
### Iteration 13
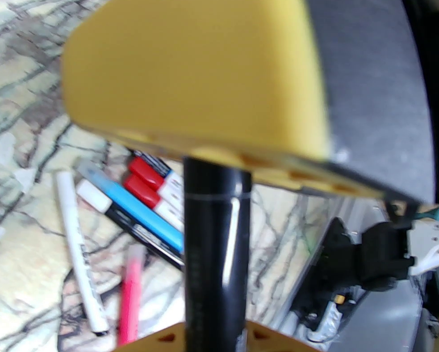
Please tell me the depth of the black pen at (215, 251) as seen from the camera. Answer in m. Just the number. 0.061
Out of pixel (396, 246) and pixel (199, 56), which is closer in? pixel (199, 56)

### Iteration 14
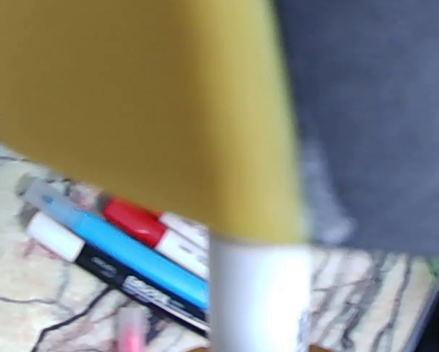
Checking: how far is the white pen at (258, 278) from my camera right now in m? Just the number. 0.058
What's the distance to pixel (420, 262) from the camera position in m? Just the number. 0.383

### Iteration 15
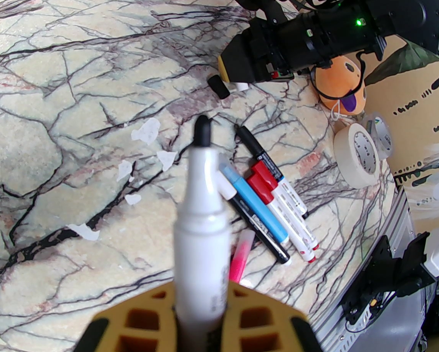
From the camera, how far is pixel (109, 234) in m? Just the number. 0.216
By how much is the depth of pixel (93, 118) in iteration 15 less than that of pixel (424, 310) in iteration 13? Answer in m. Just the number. 1.705

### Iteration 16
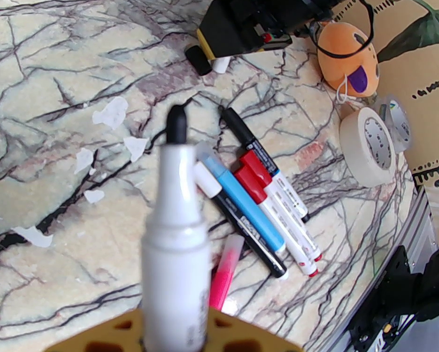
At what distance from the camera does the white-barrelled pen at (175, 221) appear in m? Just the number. 0.058
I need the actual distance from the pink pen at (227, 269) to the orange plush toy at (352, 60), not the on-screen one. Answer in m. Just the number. 0.309

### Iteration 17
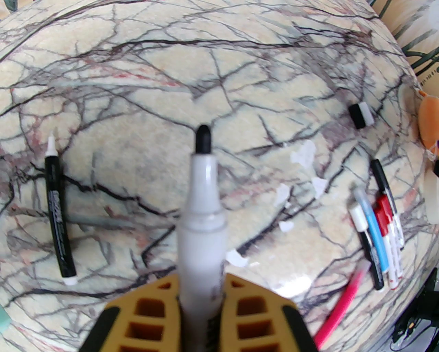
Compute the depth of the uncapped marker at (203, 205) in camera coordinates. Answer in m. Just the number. 0.058
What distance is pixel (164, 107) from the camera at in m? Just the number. 0.202
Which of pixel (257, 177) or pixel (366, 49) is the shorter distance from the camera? pixel (257, 177)
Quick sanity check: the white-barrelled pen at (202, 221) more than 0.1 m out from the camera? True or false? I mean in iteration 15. False.
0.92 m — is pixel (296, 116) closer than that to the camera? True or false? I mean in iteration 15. True.

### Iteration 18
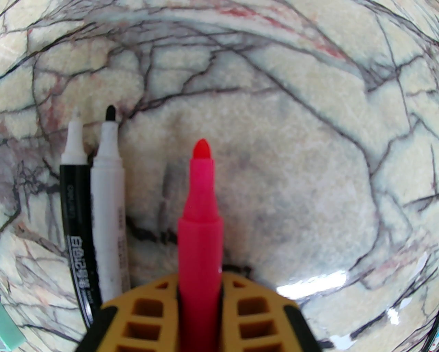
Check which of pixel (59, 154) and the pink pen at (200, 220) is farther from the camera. pixel (59, 154)
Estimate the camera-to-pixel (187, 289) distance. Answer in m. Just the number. 0.067
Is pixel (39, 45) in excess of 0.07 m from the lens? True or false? True.
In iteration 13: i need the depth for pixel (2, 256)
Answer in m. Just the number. 0.184
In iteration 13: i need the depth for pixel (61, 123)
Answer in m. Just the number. 0.254
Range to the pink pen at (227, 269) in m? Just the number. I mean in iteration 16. 0.261
